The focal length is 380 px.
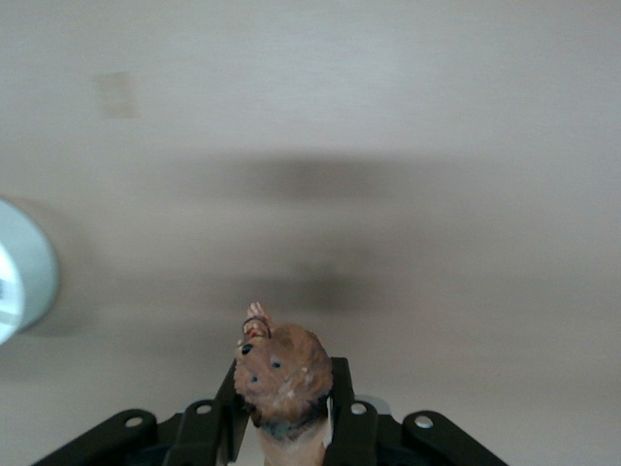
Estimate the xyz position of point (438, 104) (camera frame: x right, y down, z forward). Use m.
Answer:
(0.084, -0.089, 0.251)

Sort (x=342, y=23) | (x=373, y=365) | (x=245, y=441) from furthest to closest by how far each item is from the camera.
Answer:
(x=245, y=441) > (x=373, y=365) > (x=342, y=23)

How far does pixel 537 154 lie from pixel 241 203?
0.694 feet

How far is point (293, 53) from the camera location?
0.798 feet

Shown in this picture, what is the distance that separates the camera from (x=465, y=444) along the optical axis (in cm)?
9.8

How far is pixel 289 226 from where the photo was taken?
27.8cm

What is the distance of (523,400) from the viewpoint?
12.68 inches

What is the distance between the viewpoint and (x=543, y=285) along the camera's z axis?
0.290m

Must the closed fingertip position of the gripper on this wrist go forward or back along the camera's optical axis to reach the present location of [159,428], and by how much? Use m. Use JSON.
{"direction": "back", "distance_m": 0.050}

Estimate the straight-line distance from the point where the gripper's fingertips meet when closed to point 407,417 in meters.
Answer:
0.065

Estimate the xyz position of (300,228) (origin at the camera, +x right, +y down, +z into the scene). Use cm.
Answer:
(-1.0, -0.6, 27.9)

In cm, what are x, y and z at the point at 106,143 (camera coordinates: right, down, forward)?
(-14.6, -6.6, 26.2)

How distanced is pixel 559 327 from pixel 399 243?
0.497 feet

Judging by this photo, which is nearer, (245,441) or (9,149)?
(9,149)

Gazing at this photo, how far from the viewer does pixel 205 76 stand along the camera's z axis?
9.77 inches

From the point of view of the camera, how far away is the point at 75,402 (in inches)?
12.97

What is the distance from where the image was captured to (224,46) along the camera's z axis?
24.2cm

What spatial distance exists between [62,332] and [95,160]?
5.89 inches

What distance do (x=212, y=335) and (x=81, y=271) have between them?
0.372 ft

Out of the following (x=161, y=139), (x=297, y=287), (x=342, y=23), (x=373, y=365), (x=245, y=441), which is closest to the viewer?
(x=342, y=23)

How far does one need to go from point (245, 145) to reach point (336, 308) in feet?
0.464

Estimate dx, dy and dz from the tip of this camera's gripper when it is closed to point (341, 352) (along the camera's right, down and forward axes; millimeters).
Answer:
(33, 33, 146)

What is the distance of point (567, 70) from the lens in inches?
9.59

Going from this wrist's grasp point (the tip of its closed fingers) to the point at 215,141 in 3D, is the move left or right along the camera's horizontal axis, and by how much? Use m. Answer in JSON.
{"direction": "left", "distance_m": 0.057}

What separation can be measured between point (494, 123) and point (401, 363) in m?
0.198

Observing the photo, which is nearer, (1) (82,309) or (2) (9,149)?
(2) (9,149)
